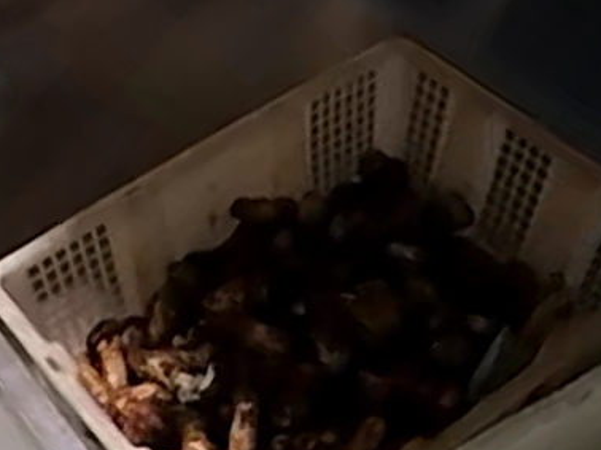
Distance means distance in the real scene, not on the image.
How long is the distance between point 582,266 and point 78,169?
35.65 inches

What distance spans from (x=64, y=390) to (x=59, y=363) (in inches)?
0.90

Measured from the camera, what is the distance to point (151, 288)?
37.47 inches

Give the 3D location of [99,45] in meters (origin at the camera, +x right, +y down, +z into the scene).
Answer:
(-0.308, -0.275, 1.584)

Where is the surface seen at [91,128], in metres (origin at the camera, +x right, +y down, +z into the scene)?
(-0.329, -0.153, 1.618)

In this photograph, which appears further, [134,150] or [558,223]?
[134,150]

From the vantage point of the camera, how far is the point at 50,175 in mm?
1632

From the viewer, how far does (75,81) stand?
1605 millimetres

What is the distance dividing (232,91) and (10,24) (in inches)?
14.09

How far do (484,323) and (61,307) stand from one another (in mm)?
376

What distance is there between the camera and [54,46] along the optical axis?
5.223ft

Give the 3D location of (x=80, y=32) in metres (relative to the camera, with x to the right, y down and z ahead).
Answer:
(-0.338, -0.295, 1.583)

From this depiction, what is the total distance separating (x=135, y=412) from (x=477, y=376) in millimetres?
289

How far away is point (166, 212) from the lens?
0.94 metres

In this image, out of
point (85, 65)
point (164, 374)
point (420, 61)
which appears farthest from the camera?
point (85, 65)

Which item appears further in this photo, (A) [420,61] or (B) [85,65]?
(B) [85,65]

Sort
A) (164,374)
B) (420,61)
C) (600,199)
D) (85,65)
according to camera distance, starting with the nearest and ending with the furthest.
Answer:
(164,374) → (600,199) → (420,61) → (85,65)

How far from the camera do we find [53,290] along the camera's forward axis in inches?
35.34

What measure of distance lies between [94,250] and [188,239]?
4.20 inches

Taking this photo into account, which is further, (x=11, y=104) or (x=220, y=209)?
(x=11, y=104)

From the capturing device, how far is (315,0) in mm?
1375

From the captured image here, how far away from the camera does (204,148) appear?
0.94 metres

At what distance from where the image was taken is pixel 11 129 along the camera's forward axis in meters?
1.62
